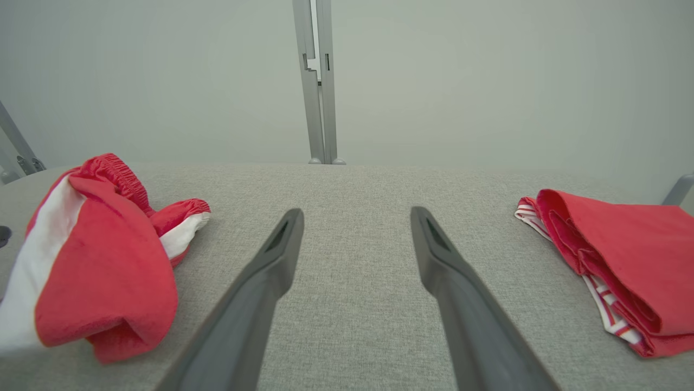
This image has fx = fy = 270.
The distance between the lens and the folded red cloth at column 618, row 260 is 8.0 inches.
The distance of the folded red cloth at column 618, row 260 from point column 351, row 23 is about 23.3 inches.
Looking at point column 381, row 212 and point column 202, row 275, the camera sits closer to point column 202, row 275.
